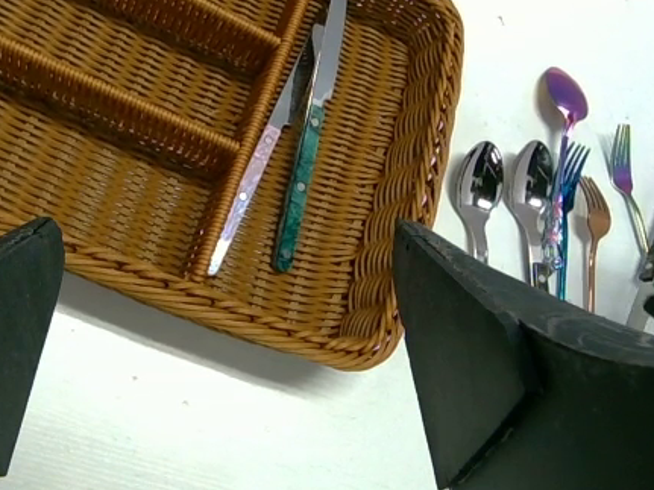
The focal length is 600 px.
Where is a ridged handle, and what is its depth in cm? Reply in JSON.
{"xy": [290, 226], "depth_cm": 39.7}
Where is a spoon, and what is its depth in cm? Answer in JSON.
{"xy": [481, 170], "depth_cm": 45.6}
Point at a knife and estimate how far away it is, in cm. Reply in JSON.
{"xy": [327, 37], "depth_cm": 42.3}
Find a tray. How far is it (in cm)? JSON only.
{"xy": [43, 21], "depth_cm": 40.8}
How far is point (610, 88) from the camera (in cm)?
55.9
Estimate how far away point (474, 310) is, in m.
0.094
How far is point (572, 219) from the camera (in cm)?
49.3
